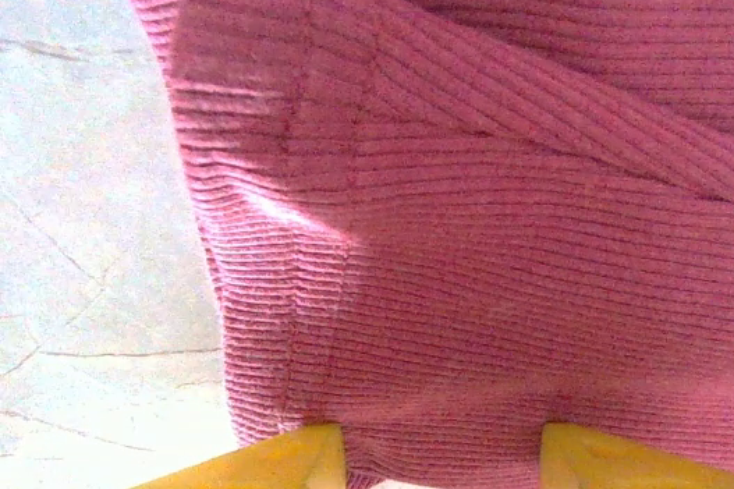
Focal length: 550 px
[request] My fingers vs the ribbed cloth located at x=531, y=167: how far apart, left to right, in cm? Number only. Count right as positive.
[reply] 1.1
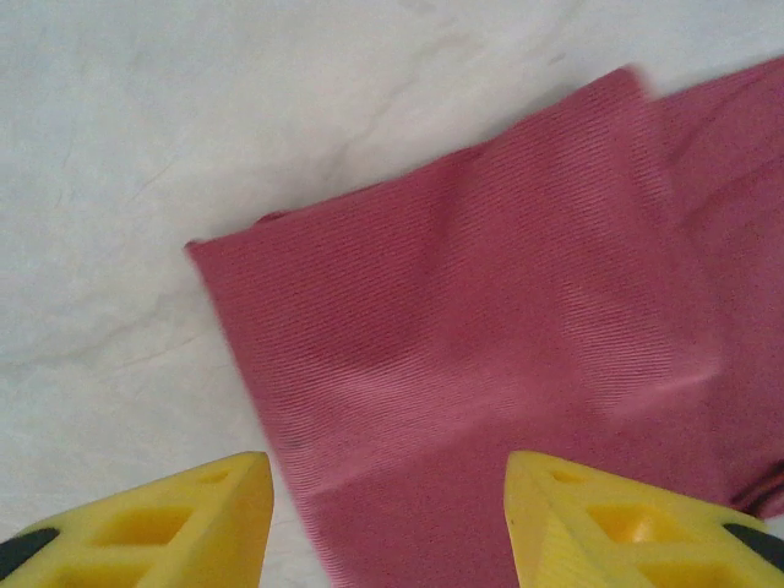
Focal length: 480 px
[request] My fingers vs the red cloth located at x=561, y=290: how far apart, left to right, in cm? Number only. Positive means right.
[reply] 6.2
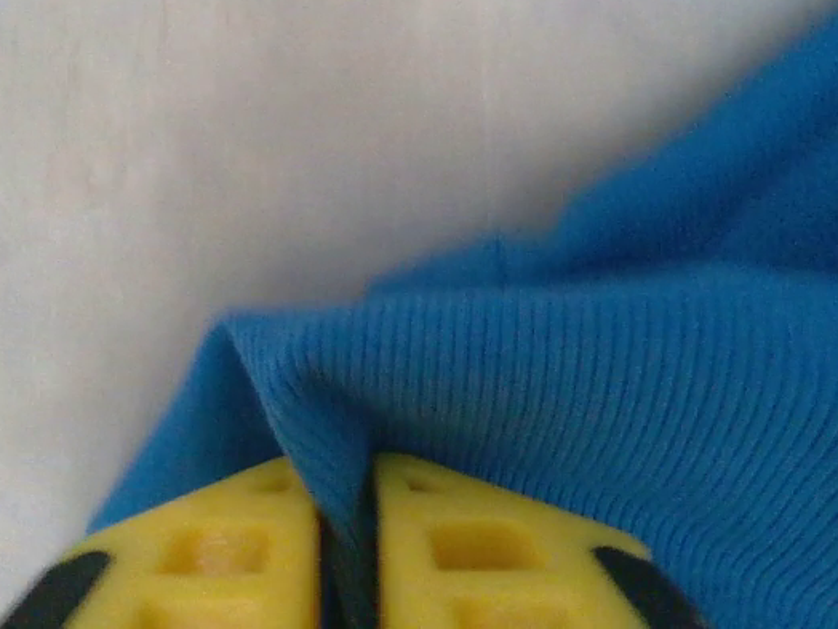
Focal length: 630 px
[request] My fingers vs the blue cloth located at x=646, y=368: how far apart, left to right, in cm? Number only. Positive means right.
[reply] 3.6
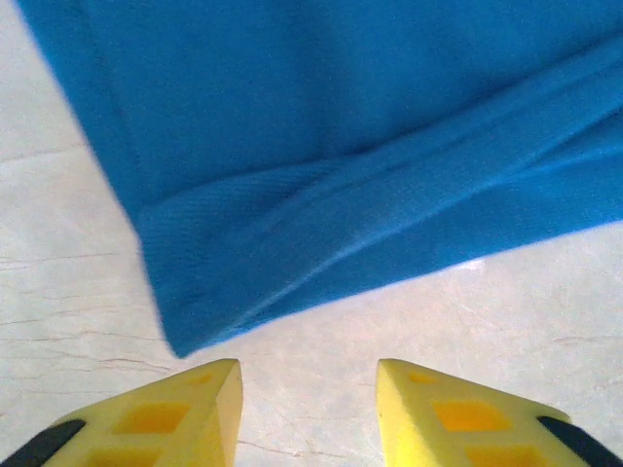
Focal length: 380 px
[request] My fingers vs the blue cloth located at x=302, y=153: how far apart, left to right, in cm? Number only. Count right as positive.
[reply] -0.2
